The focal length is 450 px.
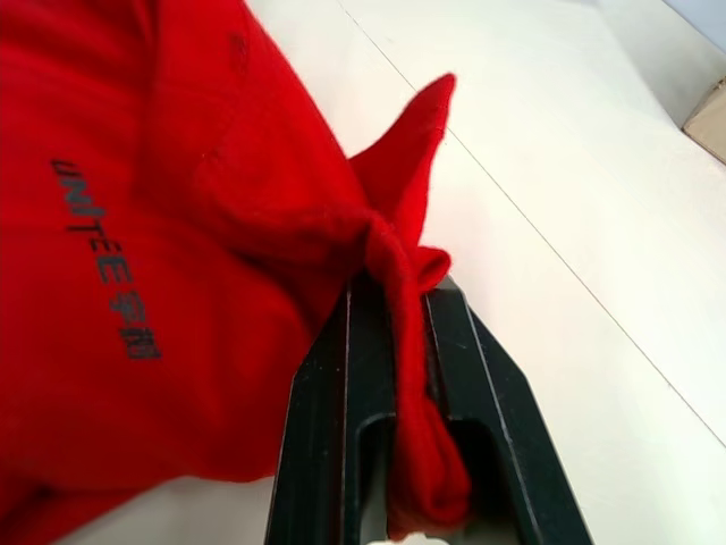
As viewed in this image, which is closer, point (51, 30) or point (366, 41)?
point (51, 30)

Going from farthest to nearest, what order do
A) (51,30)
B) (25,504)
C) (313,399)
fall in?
(51,30) > (25,504) > (313,399)

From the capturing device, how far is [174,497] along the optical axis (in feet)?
0.343

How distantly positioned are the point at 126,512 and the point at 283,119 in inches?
4.19

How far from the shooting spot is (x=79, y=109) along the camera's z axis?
0.455 feet

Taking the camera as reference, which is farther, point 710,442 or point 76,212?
point 710,442

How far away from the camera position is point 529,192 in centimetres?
23.5

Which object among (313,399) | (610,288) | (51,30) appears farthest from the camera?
(610,288)

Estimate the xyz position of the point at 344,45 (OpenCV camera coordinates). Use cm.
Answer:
(-1.1, -13.3, 26.3)

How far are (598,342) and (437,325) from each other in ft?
0.493

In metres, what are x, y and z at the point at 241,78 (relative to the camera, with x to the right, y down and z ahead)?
(-0.035, -0.055, 0.128)

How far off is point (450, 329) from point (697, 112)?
0.358 m

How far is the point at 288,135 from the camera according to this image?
0.119 metres

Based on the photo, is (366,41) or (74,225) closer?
(74,225)

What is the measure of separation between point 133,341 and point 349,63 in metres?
0.208

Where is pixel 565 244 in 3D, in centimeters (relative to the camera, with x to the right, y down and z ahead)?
(10.0, -1.2, 21.8)

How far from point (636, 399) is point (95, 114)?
0.219 meters

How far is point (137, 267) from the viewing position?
113 millimetres

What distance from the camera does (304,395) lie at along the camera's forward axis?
0.060 m

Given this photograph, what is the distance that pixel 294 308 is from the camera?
101mm

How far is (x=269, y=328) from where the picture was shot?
0.099m

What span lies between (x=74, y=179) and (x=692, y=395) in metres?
0.242

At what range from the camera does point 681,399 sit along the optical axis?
18.0cm
